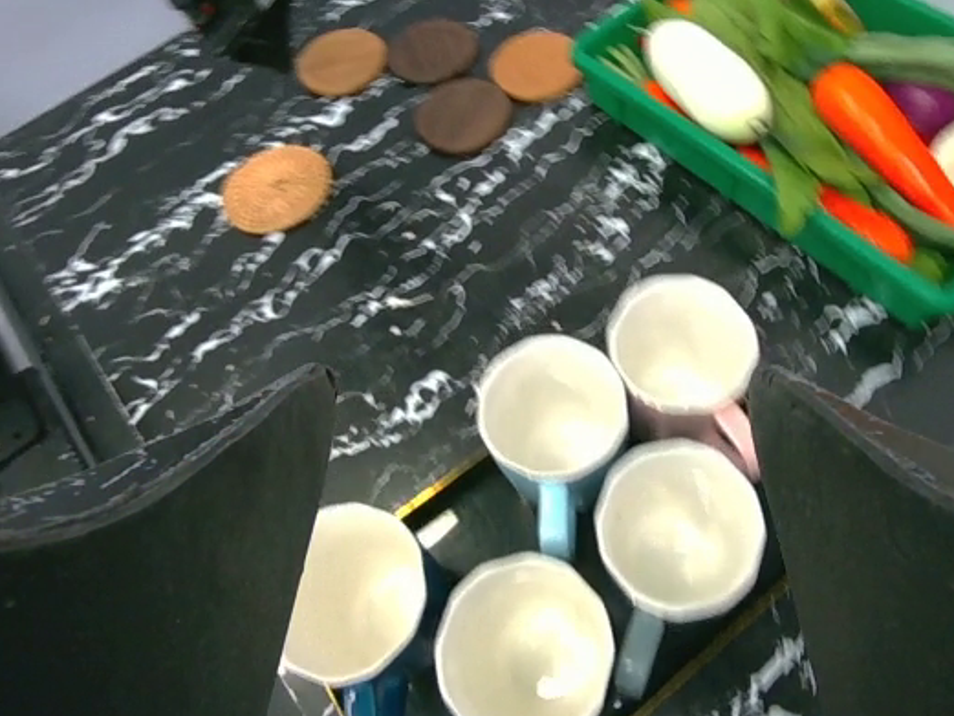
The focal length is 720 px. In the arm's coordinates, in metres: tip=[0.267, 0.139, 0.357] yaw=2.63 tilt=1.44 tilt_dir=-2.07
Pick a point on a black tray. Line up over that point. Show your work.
Black tray: at (495, 524)
Where the gripper would land: (592, 592)
Error right in the image ≈ -0.068 m
Error up in the image ≈ 0.064 m
Image right, in the arm's axes = (cos(yaw), sin(yaw)) = (cos(2.63), sin(2.63)) = (-0.872, 0.490)
Image up, in the arm's axes = (-sin(yaw), cos(yaw)) = (-0.490, -0.872)
Move = error right * image right + error up * image up = -0.068 * (-0.872, 0.490) + 0.064 * (-0.490, -0.872) = (0.028, -0.089) m
Target = tip + move = (0.267, 0.139) + (0.028, -0.089) = (0.295, 0.050) m
Length of the move = sqrt(0.028^2 + (-0.089)^2) = 0.093 m
Lined up already (within 0.02 m)? 0.093 >= 0.02, so no
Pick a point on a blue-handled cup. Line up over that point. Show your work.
Blue-handled cup: at (372, 592)
Where the gripper would land: (592, 592)
Error right in the image ≈ -0.117 m
Error up in the image ≈ 0.006 m
Image right, in the arm's axes = (cos(yaw), sin(yaw)) = (cos(2.63), sin(2.63)) = (-0.872, 0.490)
Image up, in the arm's axes = (-sin(yaw), cos(yaw)) = (-0.490, -0.872)
Move = error right * image right + error up * image up = -0.117 * (-0.872, 0.490) + 0.006 * (-0.490, -0.872) = (0.099, -0.063) m
Target = tip + move = (0.267, 0.139) + (0.099, -0.063) = (0.366, 0.076) m
Length of the move = sqrt(0.099^2 + (-0.063)^2) = 0.117 m
Lined up already (within 0.02 m)? 0.117 >= 0.02, so no
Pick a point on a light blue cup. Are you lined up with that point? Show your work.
Light blue cup: at (552, 396)
Where the gripper would land: (592, 592)
Error right in the image ≈ -0.021 m
Error up in the image ≈ 0.109 m
Image right, in the arm's axes = (cos(yaw), sin(yaw)) = (cos(2.63), sin(2.63)) = (-0.872, 0.490)
Image up, in the arm's axes = (-sin(yaw), cos(yaw)) = (-0.490, -0.872)
Move = error right * image right + error up * image up = -0.021 * (-0.872, 0.490) + 0.109 * (-0.490, -0.872) = (-0.035, -0.105) m
Target = tip + move = (0.267, 0.139) + (-0.035, -0.105) = (0.232, 0.034) m
Length of the move = sqrt((-0.035)^2 + (-0.105)^2) = 0.111 m
Lined up (within 0.02 m)? 0.111 >= 0.02, so no
